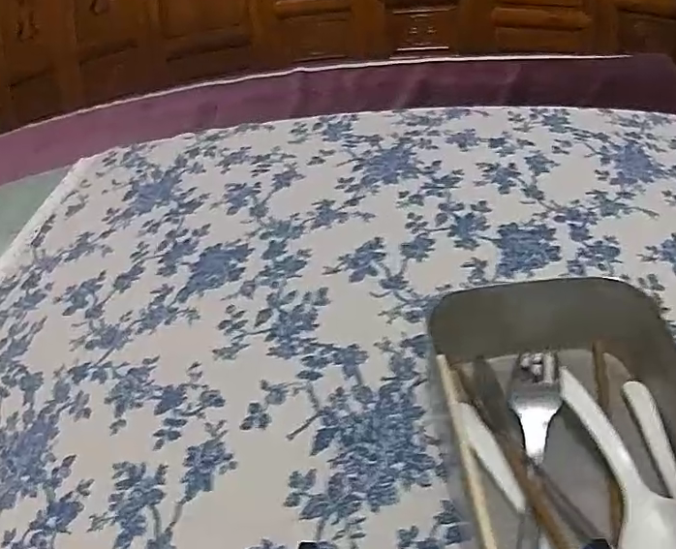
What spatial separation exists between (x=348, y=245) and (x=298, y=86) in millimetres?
744

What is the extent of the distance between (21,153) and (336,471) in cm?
117.4

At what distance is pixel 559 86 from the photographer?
98.8cm

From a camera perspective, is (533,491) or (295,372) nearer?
(533,491)

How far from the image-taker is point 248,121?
991 mm

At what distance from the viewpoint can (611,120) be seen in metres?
0.598

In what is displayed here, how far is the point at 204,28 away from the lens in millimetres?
1233

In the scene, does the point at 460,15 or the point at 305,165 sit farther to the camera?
the point at 460,15

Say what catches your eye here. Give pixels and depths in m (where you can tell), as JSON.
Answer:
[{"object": "fork", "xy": [535, 407], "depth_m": 0.275}, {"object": "counter", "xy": [165, 378], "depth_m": 0.363}, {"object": "light chopstick", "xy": [476, 493]}, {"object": "metal tray", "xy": [636, 315], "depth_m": 0.292}]

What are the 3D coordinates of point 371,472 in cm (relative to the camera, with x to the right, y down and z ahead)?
(1.5, 9.8, 28.5)

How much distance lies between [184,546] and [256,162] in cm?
40.5

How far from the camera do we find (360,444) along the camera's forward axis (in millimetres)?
300

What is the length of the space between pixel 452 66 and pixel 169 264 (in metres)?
0.826

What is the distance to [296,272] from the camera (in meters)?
0.430

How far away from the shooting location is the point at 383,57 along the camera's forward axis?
1218mm

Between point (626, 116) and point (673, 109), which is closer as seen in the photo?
point (626, 116)

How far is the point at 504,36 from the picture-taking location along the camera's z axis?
1168 millimetres

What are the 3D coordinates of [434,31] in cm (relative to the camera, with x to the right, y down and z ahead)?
(17.8, -52.3, 118.4)
